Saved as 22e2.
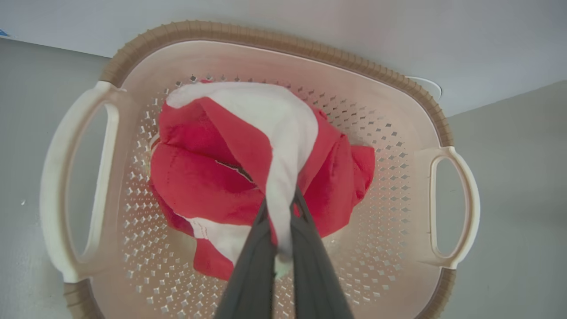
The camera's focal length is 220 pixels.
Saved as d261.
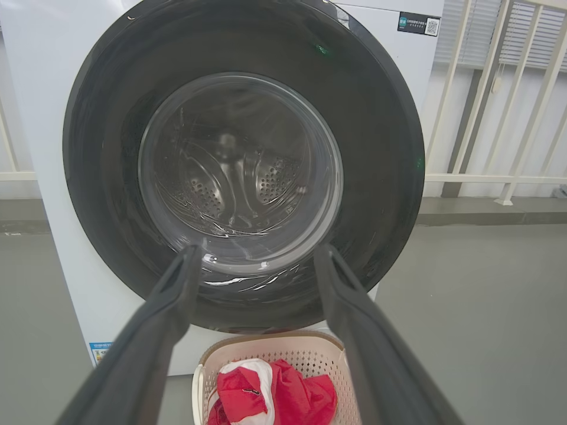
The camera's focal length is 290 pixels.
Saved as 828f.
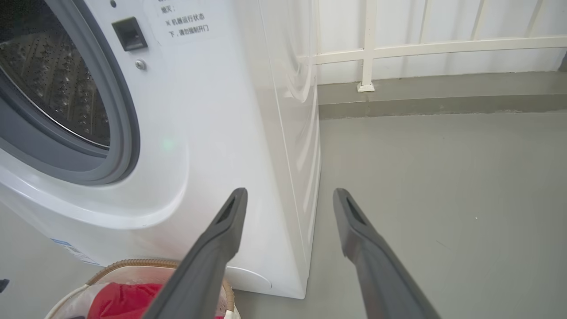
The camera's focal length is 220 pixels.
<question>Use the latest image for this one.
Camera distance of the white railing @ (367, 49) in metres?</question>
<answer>0.931m.</answer>
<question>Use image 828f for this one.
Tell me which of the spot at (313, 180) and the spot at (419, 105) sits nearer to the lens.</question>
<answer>The spot at (313, 180).</answer>
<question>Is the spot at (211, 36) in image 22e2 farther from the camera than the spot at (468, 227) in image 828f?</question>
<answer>No.</answer>
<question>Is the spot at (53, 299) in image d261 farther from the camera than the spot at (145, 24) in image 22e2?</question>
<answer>Yes.</answer>
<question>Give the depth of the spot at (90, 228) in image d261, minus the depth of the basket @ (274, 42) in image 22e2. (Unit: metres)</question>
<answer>0.234m.</answer>
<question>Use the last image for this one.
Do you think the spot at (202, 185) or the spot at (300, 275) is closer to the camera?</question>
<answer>The spot at (202, 185).</answer>
